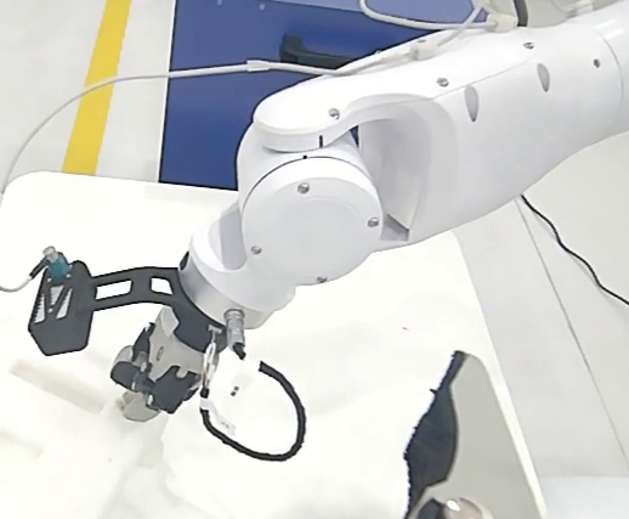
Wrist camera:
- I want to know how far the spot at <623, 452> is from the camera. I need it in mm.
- 1517 mm
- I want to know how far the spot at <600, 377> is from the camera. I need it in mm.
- 1662 mm
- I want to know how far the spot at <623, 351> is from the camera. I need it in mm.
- 1749 mm
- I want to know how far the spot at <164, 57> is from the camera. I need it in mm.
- 2127 mm
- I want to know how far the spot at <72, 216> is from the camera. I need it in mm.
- 692 mm
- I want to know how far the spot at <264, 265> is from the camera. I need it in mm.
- 340 mm
